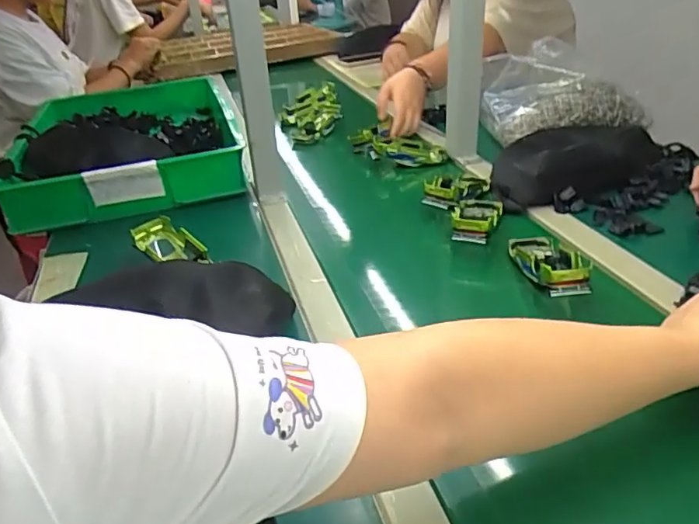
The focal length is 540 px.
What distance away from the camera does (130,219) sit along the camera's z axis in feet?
2.58

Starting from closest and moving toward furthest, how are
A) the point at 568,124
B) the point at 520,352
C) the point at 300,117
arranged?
the point at 520,352
the point at 568,124
the point at 300,117

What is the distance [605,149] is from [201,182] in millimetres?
588

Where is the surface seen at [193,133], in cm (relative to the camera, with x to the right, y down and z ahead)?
(-29.8, -24.5, 102.0)

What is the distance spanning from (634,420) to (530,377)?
0.21 meters

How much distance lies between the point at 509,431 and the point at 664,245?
454mm

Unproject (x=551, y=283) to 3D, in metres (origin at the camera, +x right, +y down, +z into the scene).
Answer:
(0.204, 0.022, 0.555)

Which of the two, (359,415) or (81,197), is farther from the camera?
(81,197)

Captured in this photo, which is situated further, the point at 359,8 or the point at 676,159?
the point at 359,8

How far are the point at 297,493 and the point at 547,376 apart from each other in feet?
0.55

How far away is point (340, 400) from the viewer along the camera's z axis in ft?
0.90

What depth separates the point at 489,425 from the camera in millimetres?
323

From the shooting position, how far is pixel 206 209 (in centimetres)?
83.9

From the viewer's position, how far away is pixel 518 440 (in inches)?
13.23

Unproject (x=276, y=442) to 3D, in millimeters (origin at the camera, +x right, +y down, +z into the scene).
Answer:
(-34, 84, 254)

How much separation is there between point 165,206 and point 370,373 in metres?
0.60

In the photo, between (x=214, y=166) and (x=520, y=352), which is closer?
(x=520, y=352)

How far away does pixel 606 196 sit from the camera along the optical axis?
0.75 m

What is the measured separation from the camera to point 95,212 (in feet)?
2.52

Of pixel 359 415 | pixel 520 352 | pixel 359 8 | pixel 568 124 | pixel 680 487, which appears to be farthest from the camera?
pixel 359 8

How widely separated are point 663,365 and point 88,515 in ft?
1.18

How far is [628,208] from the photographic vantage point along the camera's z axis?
0.73 meters

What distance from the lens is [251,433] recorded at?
24.7 cm
